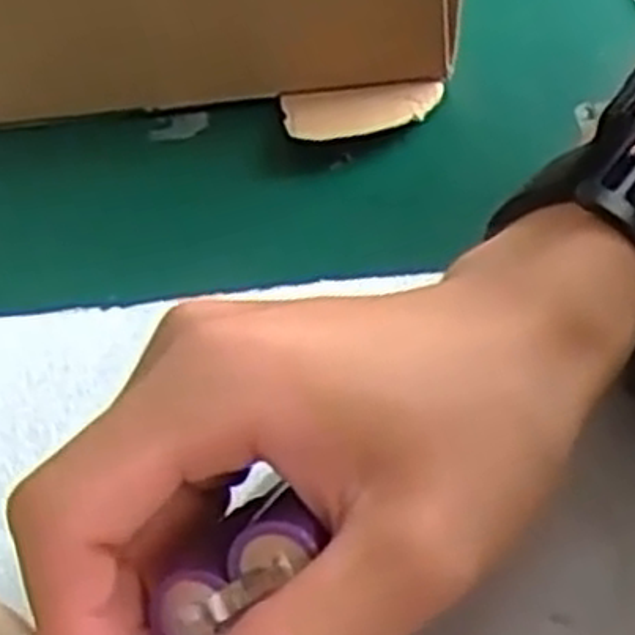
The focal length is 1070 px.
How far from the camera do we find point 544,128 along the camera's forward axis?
1.362 feet

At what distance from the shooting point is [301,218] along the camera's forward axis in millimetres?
400

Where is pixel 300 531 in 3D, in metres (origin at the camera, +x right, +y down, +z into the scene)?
(-0.003, 0.039, 0.197)

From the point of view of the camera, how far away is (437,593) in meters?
0.19

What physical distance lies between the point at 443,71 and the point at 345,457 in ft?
0.91

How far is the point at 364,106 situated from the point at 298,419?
0.836 feet

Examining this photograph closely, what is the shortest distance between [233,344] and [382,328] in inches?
1.26

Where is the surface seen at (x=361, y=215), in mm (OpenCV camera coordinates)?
(17, -39, 404)

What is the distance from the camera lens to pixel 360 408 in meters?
0.19

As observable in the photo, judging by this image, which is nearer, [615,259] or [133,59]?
[615,259]

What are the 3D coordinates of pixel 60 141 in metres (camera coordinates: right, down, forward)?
(-0.104, -0.072, 0.439)

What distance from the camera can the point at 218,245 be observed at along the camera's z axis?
1.309ft

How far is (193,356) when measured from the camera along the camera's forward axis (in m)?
0.19

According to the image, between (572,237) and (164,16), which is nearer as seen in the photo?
(572,237)

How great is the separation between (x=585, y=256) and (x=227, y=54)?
0.22 metres

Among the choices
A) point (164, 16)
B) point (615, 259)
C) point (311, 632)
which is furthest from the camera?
point (164, 16)

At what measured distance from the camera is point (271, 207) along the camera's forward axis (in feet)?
1.30

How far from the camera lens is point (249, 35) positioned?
1.366 ft

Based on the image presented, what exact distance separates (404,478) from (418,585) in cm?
1.8

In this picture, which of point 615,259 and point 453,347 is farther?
point 615,259

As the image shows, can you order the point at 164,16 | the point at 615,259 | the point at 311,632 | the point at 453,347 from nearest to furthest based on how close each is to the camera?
the point at 311,632 → the point at 453,347 → the point at 615,259 → the point at 164,16

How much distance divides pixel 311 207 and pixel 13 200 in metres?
0.11

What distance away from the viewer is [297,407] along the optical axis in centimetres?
18.8
